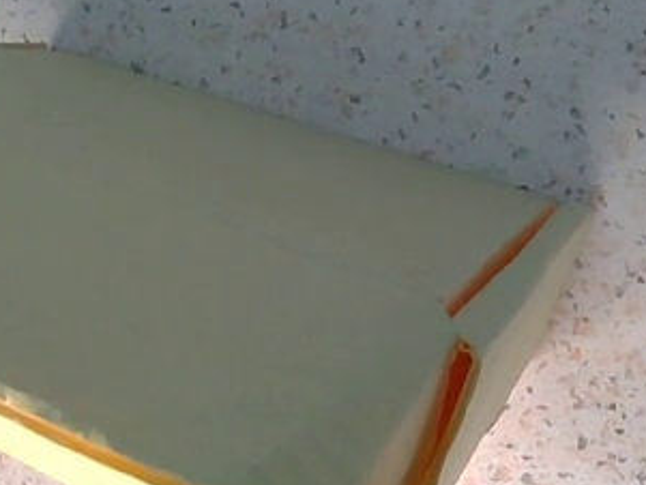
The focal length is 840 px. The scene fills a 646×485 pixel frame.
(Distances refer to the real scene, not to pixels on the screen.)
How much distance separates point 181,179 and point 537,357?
0.099 m

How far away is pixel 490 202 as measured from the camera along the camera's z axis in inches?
6.89

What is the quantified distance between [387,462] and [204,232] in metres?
0.048

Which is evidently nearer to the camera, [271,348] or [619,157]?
[271,348]

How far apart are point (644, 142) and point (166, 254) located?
0.118 m

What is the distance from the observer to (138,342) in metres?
0.089

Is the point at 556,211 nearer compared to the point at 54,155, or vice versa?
the point at 54,155

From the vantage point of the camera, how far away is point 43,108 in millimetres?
167

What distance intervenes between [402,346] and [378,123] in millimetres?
112

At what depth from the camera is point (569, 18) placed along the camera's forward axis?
0.186 m

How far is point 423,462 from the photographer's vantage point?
0.351ft

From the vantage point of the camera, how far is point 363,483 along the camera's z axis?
0.265 ft

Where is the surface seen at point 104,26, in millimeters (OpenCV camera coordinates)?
(-60, -59, 232)

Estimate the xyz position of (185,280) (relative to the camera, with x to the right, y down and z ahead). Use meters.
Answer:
(-0.017, 0.005, 0.105)

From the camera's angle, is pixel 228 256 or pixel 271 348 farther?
pixel 228 256

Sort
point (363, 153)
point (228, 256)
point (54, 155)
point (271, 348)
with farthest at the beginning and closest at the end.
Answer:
1. point (363, 153)
2. point (54, 155)
3. point (228, 256)
4. point (271, 348)

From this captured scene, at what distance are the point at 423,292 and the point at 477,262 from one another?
0.023 metres

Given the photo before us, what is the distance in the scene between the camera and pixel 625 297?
0.187 meters

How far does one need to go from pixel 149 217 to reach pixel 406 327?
41 mm

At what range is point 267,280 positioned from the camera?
110 millimetres

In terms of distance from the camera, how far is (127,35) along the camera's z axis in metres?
0.229

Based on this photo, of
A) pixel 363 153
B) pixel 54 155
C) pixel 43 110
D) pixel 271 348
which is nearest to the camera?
pixel 271 348

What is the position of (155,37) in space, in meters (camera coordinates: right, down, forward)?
(-0.045, -0.055, 0.226)
